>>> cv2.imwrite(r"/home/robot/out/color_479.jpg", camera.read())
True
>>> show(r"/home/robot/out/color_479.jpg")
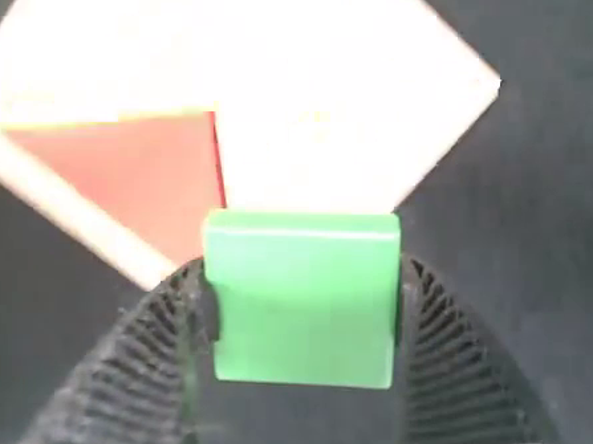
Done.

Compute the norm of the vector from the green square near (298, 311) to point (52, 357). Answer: Around 13.9 centimeters.
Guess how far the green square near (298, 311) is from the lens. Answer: Around 12.2 centimeters.
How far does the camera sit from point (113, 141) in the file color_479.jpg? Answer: Around 19.0 centimeters.
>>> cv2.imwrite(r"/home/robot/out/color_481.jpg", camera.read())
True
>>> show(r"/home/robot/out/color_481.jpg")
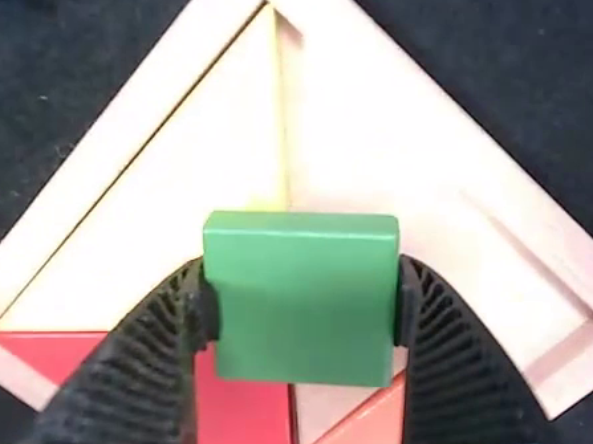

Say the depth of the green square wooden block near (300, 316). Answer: Around 12.3 centimeters.
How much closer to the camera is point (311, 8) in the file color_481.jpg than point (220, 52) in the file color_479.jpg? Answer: 6.5 centimeters.
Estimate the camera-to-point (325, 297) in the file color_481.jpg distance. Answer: Around 12.0 centimeters.
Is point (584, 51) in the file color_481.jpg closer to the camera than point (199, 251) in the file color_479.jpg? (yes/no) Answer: Yes.
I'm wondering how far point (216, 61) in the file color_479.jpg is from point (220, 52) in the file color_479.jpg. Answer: Around 0.3 centimeters.
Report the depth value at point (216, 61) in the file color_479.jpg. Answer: Around 18.2 centimeters.
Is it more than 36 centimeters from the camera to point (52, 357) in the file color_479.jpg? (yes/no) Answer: No.
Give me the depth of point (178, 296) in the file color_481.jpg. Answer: Around 11.5 centimeters.
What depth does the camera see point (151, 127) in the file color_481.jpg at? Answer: Around 12.6 centimeters.
